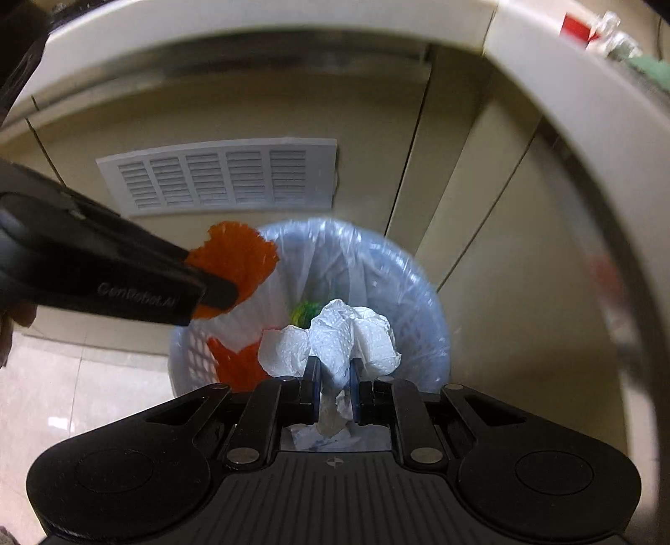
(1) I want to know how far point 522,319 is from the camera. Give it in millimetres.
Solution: About 148 mm.
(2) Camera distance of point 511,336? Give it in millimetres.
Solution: Maybe 159 mm.
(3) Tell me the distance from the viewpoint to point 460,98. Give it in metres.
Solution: I'd say 0.180 m.
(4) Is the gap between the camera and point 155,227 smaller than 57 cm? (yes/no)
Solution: yes
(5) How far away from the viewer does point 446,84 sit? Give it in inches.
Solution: The camera is 6.8 in from point 446,84.
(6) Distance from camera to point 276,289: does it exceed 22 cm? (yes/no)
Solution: yes
